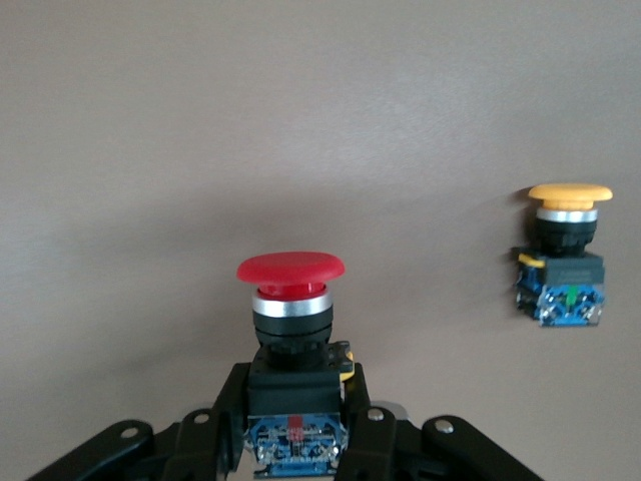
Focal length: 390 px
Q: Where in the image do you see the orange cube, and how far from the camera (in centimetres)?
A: Not found.
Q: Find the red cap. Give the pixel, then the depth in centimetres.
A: column 290, row 270, 13.5 centimeters
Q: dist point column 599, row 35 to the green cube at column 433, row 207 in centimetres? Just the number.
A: No green cube in view.
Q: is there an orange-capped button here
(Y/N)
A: Y.
